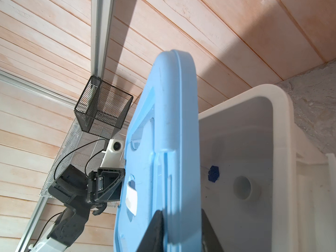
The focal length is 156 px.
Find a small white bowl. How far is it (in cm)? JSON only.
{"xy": [245, 187], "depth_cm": 29.8}
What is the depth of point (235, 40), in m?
0.295
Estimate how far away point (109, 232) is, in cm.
82.6
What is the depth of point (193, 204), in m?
0.072
